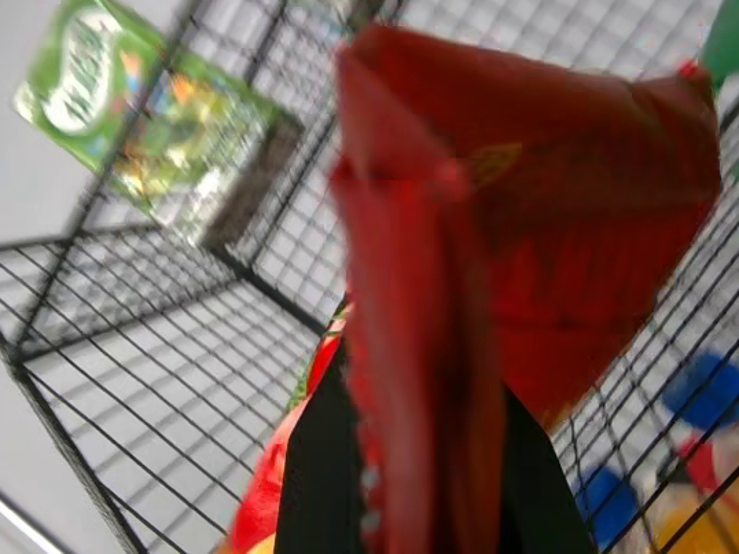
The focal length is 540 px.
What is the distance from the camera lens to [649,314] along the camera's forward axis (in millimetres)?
129

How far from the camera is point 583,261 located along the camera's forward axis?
10.3 cm

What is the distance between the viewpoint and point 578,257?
10.1 centimetres

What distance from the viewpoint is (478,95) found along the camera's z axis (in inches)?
2.84

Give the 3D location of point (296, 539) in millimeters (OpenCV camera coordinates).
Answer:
(-8, 30, 61)

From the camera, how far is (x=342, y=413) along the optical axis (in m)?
0.07

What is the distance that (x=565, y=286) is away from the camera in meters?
0.10

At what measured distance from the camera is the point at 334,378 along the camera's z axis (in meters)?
0.08

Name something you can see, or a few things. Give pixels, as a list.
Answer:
- red bag [524, 213]

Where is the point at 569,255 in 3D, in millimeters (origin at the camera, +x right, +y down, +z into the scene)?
(36, -4, 99)

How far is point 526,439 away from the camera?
72 millimetres
